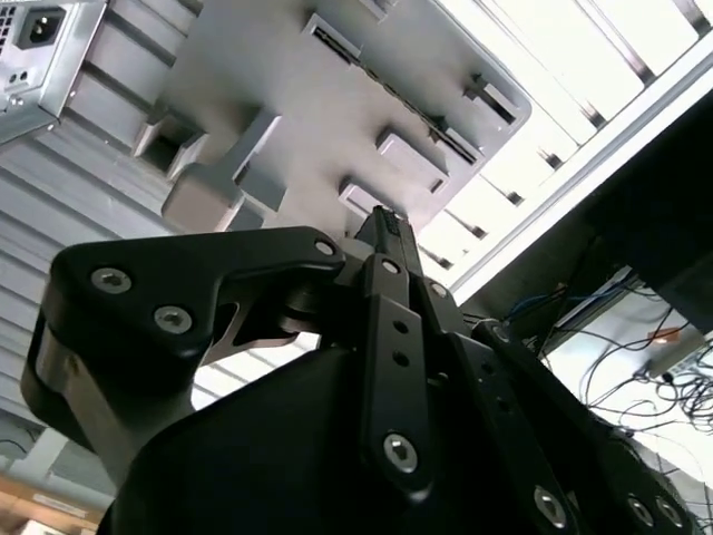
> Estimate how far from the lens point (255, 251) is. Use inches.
4.0 inches.
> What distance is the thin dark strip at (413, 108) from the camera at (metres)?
0.308 metres.
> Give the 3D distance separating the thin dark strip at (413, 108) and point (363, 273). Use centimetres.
22.3 centimetres.
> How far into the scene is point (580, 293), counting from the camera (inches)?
47.1 inches.
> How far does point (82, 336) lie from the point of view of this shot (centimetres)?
7.2 centimetres.
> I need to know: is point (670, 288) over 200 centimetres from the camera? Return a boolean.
False
